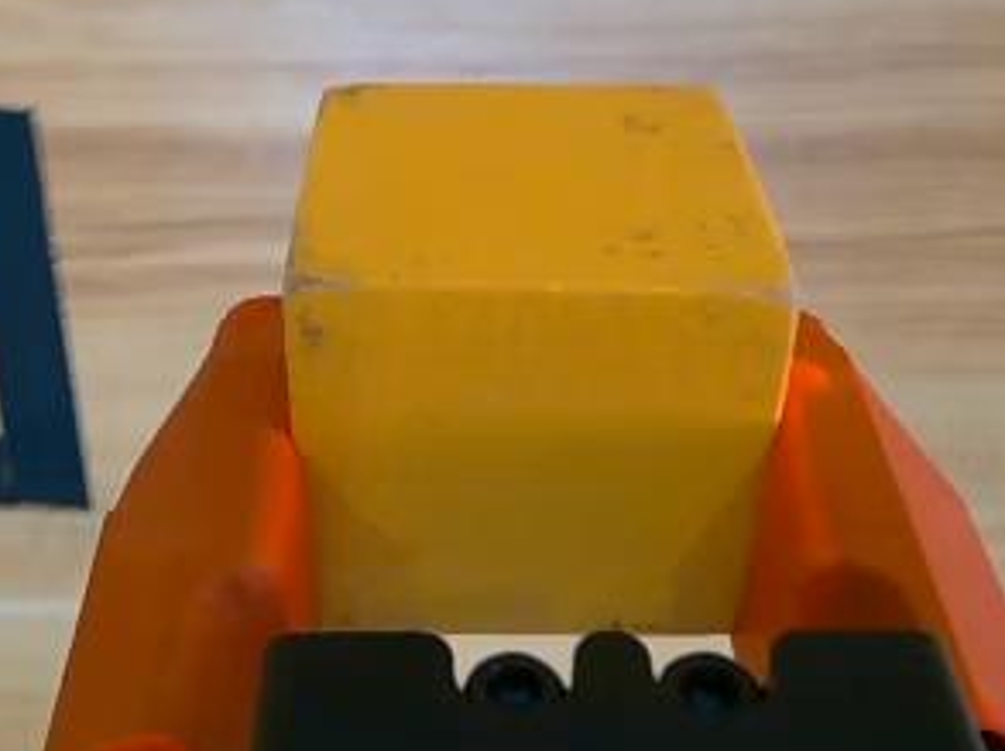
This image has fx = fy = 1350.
the yellow cube grip opening ... 1.7 inches.
the yellow cube distance from lens ... 4.4 inches.
